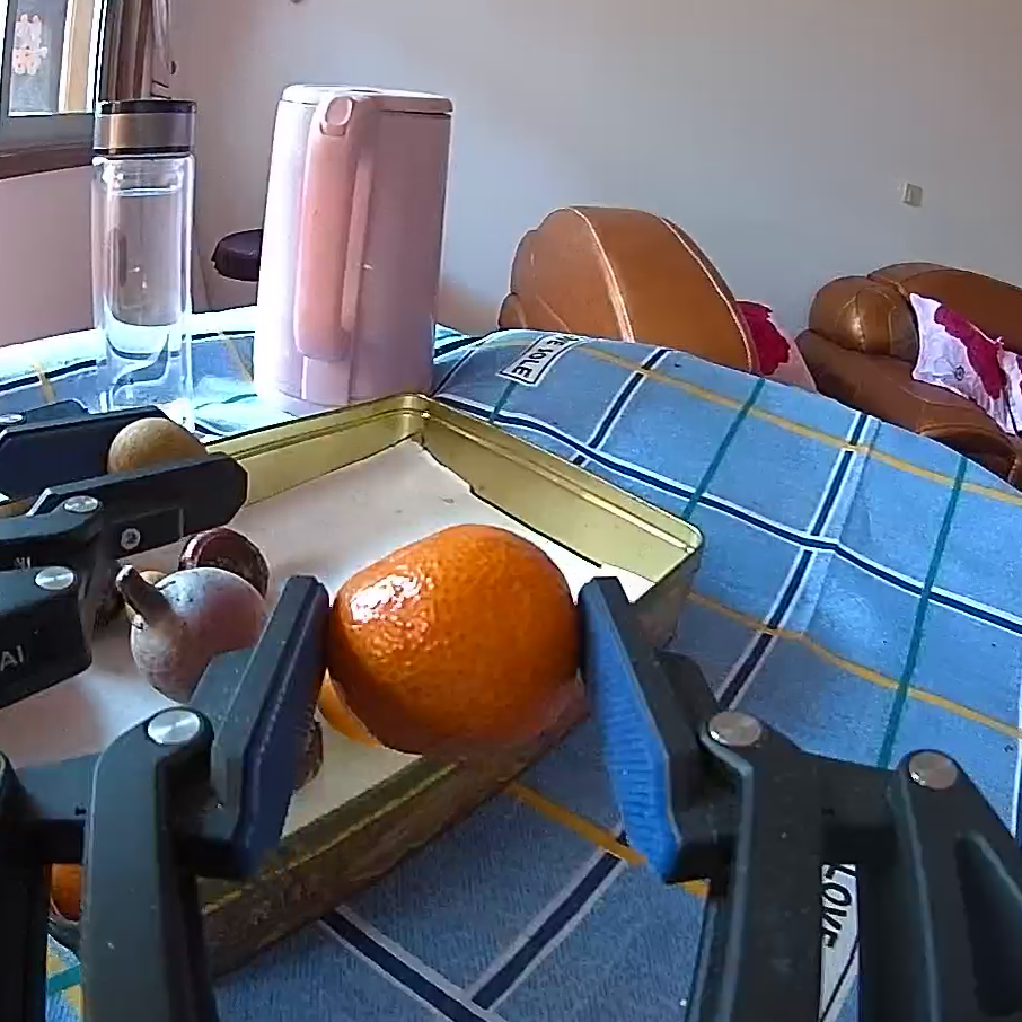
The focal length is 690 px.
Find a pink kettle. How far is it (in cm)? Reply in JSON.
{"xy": [355, 206], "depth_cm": 38.6}
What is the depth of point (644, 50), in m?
2.188
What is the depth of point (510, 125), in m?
2.333
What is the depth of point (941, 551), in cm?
32.1
